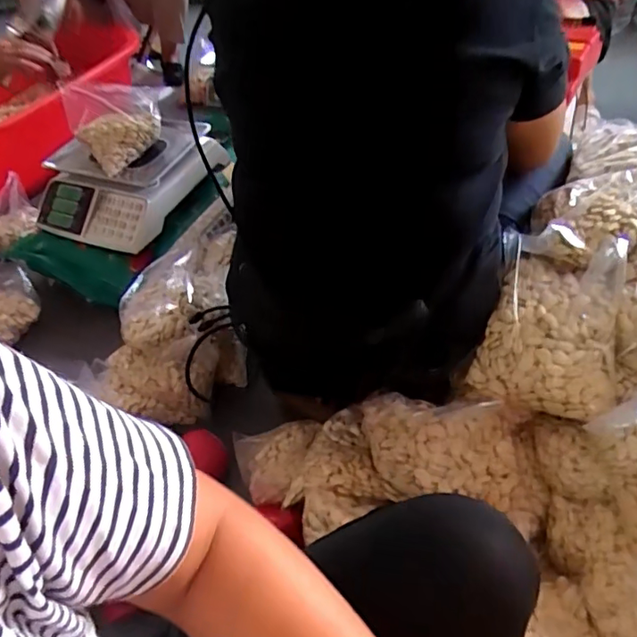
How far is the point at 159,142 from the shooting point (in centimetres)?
118.1

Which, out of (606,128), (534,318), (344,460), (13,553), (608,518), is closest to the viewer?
(13,553)

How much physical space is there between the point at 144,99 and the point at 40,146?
0.357 m

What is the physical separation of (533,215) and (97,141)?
34.27 inches

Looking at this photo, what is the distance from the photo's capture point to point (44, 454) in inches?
9.75

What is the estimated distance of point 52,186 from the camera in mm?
1230

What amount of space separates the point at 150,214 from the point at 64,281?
0.275 metres

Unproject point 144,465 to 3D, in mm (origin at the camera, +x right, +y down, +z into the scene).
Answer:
(-97, 82, 309)

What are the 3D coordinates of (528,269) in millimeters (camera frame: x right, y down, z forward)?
(276, -64, 727)

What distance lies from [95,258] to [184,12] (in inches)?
42.43

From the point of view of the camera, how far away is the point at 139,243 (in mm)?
1159

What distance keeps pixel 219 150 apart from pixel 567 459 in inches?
37.75

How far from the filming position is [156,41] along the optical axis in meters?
2.017

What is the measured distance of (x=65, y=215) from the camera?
121.5 cm

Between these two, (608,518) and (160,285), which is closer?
(608,518)

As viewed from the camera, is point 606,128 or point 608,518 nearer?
point 608,518

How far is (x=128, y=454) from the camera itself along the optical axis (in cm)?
30.2

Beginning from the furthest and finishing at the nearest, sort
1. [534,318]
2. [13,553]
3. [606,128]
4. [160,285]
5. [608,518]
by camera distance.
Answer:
[160,285] > [606,128] > [534,318] > [608,518] > [13,553]

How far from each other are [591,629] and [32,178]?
147.3cm

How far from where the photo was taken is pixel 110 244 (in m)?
1.157

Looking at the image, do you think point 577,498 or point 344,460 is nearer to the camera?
point 577,498

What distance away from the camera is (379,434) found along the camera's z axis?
71.3 cm

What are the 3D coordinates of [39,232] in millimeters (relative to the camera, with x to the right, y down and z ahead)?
(-623, -192, 1237)
